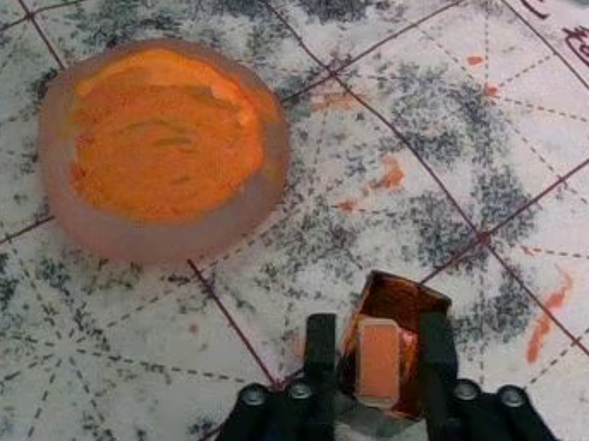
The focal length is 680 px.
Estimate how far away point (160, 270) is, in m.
0.24
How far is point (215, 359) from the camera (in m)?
0.22
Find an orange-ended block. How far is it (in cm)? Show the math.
Position in the image: (378, 335)
Opposite edges: (377, 407), (380, 319)
Apparent size = √((380 - 377)² + (407 - 319)²) = 88 px
Actual size ≈ 1.9 cm
Distance = focal length · actual size / apparent size = 680 · 1.9 / 88 = 14.7 cm
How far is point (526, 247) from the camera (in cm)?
26.5
